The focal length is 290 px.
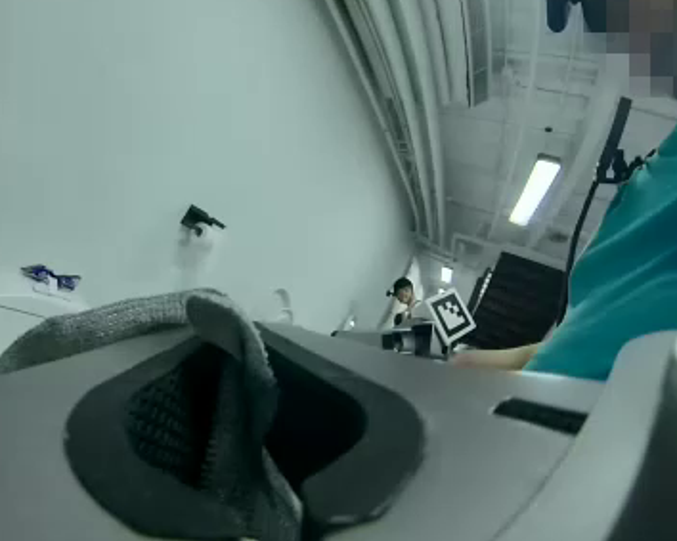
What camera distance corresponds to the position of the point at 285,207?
174.9 centimetres

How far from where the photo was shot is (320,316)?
2967mm

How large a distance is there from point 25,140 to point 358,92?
2107mm

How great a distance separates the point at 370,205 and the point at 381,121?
2.831 feet

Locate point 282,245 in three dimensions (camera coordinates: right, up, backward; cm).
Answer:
(-36.0, 15.5, -188.6)

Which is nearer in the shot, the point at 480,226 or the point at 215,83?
the point at 215,83

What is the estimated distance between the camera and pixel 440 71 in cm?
167.8

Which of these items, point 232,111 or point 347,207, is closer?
point 232,111

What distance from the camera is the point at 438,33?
4.548 ft

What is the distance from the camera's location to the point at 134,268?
1016 mm

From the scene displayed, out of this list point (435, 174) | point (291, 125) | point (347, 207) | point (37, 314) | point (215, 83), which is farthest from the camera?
point (435, 174)

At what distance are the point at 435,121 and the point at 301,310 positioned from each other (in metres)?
1.86

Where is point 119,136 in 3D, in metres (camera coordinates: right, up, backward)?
(-0.733, 0.434, -0.713)

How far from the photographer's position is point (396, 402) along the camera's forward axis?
0.242 ft

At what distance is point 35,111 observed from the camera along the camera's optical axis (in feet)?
1.42

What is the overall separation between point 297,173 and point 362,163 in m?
0.90

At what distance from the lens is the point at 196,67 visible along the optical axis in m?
0.84

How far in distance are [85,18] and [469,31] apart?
1.90 metres

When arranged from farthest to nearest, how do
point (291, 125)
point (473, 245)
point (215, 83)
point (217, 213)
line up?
1. point (473, 245)
2. point (291, 125)
3. point (217, 213)
4. point (215, 83)

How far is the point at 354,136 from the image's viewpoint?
214.2cm

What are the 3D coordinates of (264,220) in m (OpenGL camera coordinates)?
(-0.414, 0.278, -1.623)

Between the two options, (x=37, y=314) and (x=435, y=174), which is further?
(x=435, y=174)

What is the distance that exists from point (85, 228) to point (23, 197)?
250mm
